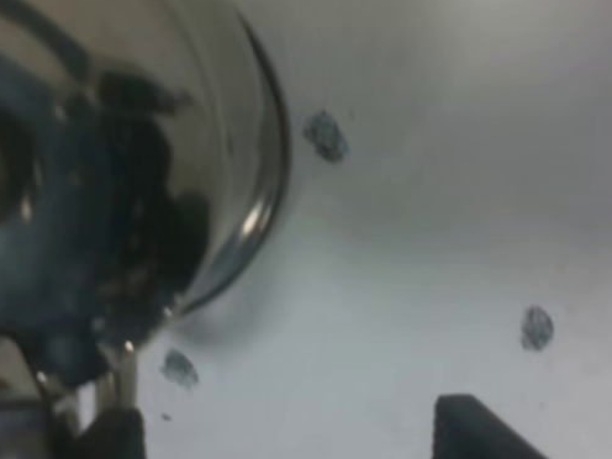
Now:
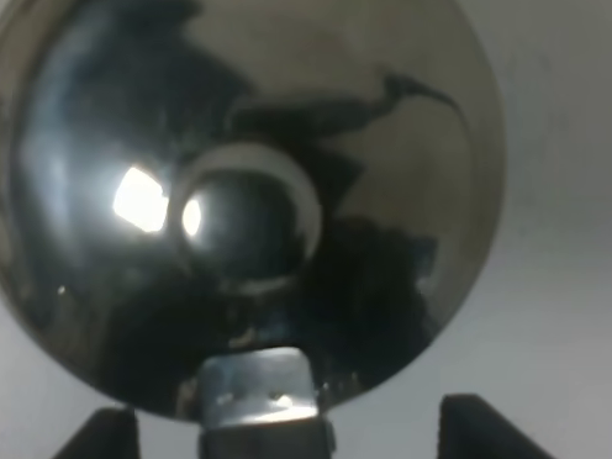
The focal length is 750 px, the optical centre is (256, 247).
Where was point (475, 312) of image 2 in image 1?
[345, 295]
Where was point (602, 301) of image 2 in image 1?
[473, 284]
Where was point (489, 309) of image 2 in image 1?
[358, 291]
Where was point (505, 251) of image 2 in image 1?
[373, 232]
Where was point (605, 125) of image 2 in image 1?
[473, 105]
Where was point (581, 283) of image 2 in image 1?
[452, 265]
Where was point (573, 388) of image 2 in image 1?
[445, 371]
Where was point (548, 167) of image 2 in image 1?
[416, 147]
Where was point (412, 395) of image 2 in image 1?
[282, 378]
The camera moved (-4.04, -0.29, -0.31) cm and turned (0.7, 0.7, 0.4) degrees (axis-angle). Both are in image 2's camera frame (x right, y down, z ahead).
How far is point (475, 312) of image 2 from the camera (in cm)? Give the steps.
Match in image 1: (345, 295)
Lens distortion: small
Without the rotation = (345, 295) rotated by (-0.7, -0.7, -0.4) degrees = (336, 304)
Shift in x = 336 - 475 = -139 px
Pixels from centre = 336 - 256 = 80 px
Depth = (focal length × move right - pixels from centre × move ahead) / shift = (750 × (-4.04) - 80 × (-0.31)) / (-139) = (-3030 - (-24.8)) / (-139) = -3005.2 / (-139) = 21.6 cm
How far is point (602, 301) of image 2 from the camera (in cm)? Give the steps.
Match in image 1: (473, 284)
Lens distortion: small
Without the rotation = (473, 284) rotated by (-0.7, -0.7, -0.4) degrees = (464, 292)
Shift in x = 464 - 602 = -138 px
Pixels from centre = 464 - 256 = 208 px
Depth = (focal length × move right - pixels from centre × move ahead) / shift = (750 × (-4.04) - 208 × (-0.31)) / (-138) = (-3030 - (-64.48)) / (-138) = -2965.52 / (-138) = 21.5 cm
